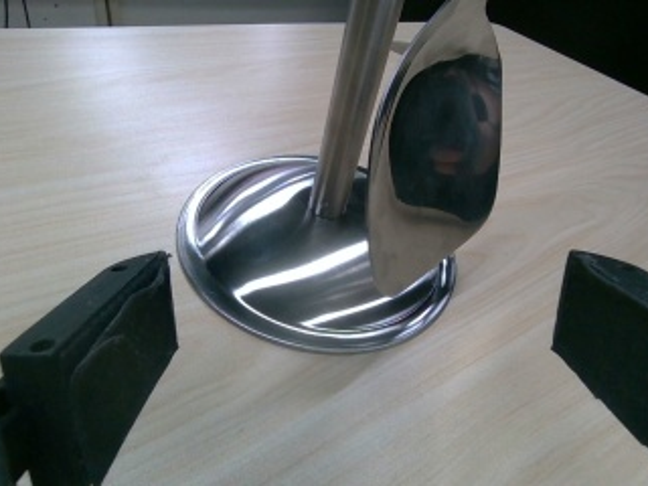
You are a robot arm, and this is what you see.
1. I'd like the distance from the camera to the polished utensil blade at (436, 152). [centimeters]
15.4cm
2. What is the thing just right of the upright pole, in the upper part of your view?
A shiny metal kitchen utensil
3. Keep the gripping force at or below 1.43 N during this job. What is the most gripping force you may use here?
I may use at most 1.43 N of gripping force.
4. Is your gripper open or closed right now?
My gripper is open, with its fingers wide apart.
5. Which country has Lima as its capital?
Peru
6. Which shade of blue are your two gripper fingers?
Black
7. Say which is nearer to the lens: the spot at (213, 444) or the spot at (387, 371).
the spot at (213, 444)
